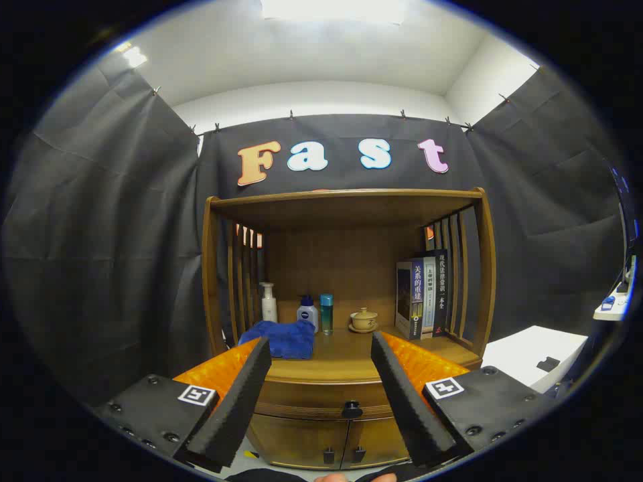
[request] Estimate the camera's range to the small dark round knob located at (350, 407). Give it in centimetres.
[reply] ~31.2cm
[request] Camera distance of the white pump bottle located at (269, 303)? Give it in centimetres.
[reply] ~63.1cm
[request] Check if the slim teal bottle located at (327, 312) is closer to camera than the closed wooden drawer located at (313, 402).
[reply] No
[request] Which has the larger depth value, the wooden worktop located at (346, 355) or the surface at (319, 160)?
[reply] The surface at (319, 160)
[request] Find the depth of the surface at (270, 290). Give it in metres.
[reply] ~0.646m
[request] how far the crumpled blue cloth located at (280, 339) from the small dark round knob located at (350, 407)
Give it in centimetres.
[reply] ~24.0cm
